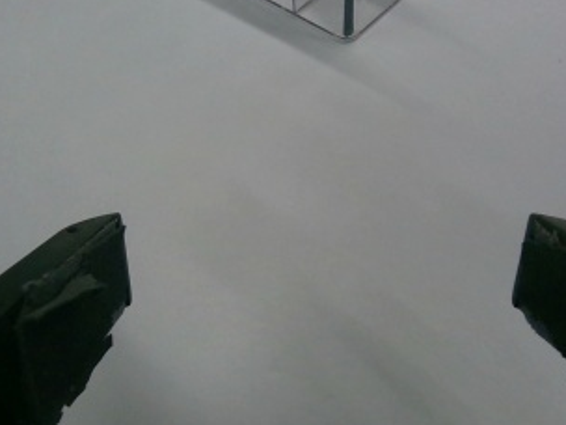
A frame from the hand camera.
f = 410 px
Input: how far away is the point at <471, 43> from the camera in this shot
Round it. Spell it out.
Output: nine inches
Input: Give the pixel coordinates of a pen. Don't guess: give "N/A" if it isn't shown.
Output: N/A
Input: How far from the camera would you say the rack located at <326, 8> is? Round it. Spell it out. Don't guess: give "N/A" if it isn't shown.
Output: ten inches
